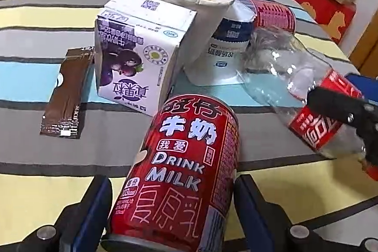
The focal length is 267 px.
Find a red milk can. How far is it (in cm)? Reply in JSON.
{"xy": [178, 184], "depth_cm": 9.5}
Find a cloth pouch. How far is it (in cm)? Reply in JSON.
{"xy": [203, 10], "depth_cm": 15.5}
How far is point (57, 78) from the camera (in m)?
0.176
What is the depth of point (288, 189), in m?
0.163
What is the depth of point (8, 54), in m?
0.194
